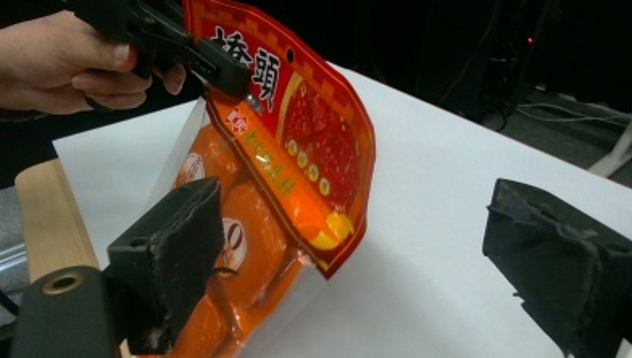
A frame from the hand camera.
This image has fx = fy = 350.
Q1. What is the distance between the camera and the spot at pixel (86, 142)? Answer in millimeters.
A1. 492 mm.

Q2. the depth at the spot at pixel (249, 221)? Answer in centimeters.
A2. 21.1 cm.

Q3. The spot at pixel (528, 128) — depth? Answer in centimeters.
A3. 173.4 cm.

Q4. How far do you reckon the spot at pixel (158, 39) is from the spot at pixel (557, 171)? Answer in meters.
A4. 0.445 m.

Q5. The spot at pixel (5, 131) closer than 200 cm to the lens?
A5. Yes.

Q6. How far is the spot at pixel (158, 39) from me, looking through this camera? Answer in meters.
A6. 0.220 m.

